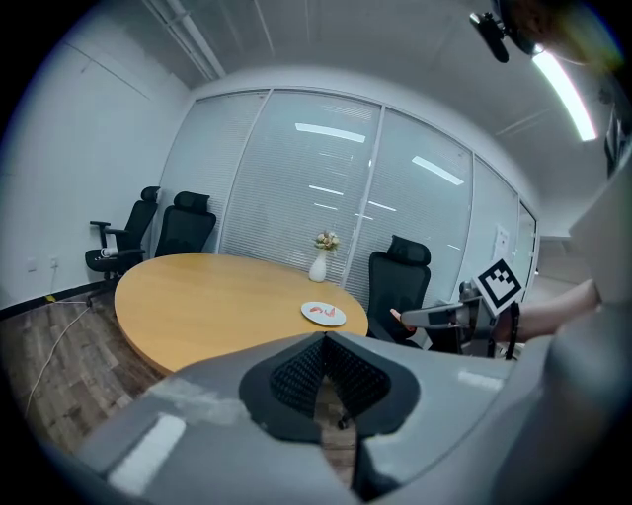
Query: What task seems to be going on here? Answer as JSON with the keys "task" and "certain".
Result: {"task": "using a hand-held gripper near a table, possibly to handle the items on it", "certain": false}
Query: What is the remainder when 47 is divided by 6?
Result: The remainder is 5.
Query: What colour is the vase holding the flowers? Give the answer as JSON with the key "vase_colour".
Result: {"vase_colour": "white"}
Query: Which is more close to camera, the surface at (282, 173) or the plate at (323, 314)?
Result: The plate at (323, 314) is closer to the camera.
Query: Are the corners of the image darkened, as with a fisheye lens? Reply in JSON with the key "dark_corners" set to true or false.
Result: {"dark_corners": true}
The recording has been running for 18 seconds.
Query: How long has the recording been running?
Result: The recording has been running for 18 seconds.
